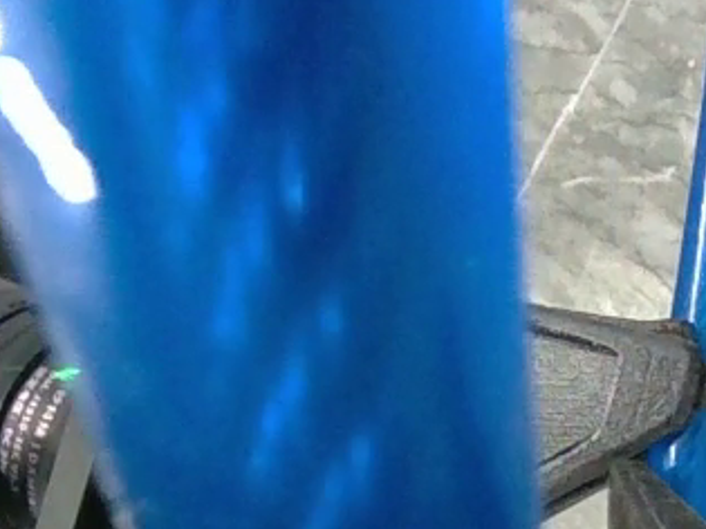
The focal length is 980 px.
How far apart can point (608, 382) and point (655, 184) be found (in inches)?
4.86

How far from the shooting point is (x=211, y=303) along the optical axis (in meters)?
0.065

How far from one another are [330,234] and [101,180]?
0.014 metres

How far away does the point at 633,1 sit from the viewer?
0.819 feet

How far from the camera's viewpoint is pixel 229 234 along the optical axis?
2.48 inches

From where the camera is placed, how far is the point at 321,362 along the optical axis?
65 millimetres

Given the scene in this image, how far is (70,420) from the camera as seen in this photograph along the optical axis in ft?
0.604

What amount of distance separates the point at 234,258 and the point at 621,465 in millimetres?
88

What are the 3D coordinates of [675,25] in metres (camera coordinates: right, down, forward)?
(0.080, -0.059, 0.239)

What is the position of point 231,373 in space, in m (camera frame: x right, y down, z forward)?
(-0.008, 0.007, 0.066)

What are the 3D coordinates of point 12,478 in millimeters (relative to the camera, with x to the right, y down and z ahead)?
(-69, 44, 208)

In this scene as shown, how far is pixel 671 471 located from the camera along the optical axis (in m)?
0.147

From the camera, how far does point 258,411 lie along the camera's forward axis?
0.067 meters

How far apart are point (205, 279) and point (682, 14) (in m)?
0.204

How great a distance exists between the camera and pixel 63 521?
0.178 m

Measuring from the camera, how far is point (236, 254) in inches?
2.49
